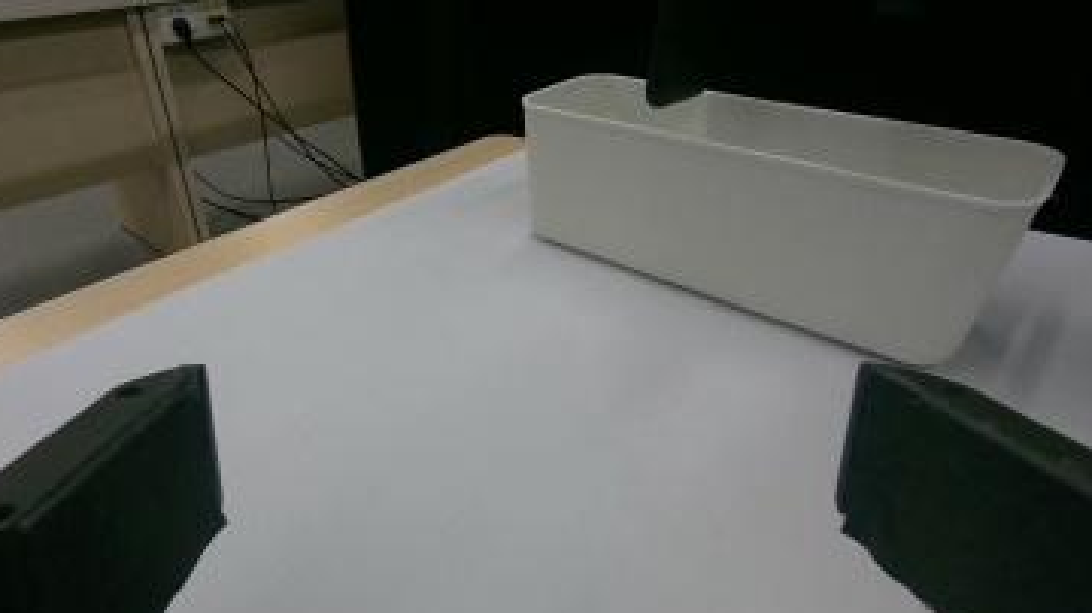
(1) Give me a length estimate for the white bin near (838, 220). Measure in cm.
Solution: 25.7 cm end to end.
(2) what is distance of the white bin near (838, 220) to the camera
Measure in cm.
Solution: Looks like 32.0 cm.
